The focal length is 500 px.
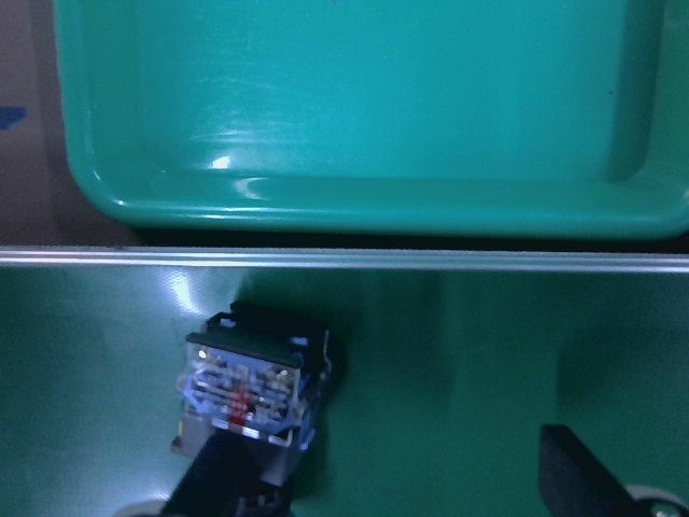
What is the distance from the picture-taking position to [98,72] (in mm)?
199

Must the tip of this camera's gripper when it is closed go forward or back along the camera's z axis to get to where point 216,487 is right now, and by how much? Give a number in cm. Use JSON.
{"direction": "back", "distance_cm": 3.4}

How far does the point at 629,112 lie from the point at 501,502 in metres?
0.16

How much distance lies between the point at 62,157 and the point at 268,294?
0.13m

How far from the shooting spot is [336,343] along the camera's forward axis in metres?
0.16

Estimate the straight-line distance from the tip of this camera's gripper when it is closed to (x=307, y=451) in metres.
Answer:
0.03

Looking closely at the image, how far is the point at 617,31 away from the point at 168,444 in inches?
9.02

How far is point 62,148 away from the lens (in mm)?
222

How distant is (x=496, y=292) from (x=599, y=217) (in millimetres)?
62

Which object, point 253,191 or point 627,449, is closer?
point 627,449

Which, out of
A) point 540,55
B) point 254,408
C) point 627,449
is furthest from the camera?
point 540,55

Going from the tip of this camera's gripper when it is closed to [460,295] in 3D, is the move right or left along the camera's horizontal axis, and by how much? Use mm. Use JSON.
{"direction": "right", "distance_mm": 24}

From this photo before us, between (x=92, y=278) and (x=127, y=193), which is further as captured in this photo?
(x=127, y=193)

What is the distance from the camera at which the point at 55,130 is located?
0.724ft

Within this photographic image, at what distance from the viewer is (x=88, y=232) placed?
0.23 metres

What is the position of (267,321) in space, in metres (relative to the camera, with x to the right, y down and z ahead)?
(-0.025, 0.020, 0.158)

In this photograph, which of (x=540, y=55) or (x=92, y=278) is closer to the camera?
(x=92, y=278)

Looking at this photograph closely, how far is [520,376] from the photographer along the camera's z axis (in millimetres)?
162

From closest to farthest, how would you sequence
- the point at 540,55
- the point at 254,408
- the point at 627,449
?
the point at 254,408 < the point at 627,449 < the point at 540,55

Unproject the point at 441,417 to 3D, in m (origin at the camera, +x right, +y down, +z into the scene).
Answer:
(0.032, 0.053, 0.167)

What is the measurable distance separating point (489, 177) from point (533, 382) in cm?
8.8

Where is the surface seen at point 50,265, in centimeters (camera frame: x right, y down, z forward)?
(-9.7, 0.2, 16.4)

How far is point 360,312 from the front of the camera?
0.16 meters

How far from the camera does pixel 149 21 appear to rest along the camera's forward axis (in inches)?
8.14

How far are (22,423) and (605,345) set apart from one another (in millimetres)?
201

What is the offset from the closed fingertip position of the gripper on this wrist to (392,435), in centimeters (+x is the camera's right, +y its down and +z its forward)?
(0.4, 0.2, 0.9)

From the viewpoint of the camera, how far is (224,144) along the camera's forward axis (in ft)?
0.71
